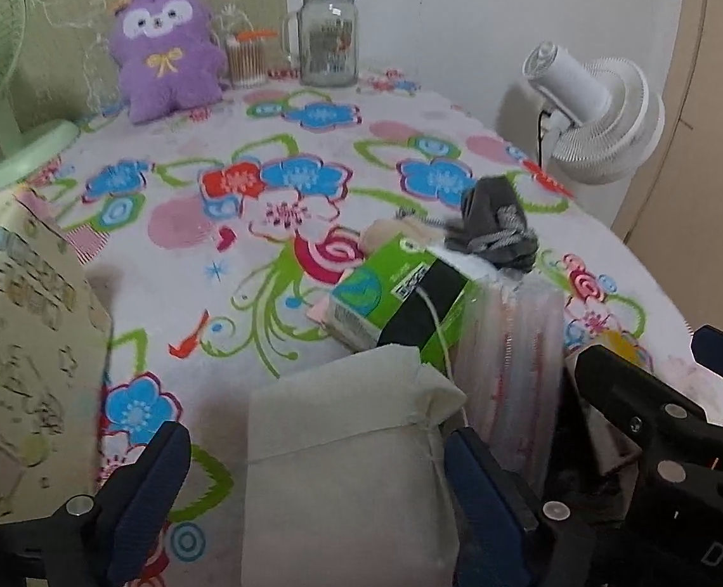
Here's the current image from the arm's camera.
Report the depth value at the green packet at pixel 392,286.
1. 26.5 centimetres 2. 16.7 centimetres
2.
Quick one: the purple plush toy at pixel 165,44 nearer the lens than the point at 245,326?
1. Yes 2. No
2.
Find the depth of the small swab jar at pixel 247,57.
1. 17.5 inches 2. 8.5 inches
1.
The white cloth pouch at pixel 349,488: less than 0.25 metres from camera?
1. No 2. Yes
2.
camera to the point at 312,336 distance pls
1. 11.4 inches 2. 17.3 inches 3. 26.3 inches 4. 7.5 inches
4.
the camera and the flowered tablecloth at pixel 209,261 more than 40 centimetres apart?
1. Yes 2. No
2.
